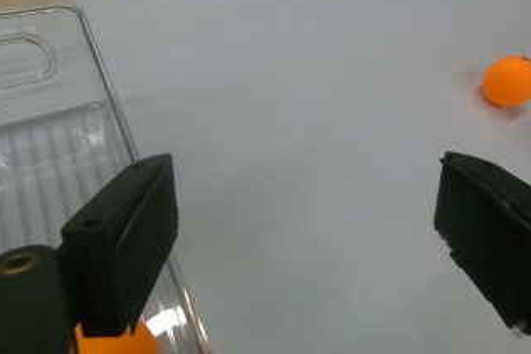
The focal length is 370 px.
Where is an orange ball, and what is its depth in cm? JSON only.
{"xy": [511, 78], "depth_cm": 27.9}
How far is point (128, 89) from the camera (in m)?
0.254
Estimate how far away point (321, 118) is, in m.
0.268
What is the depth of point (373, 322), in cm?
19.1
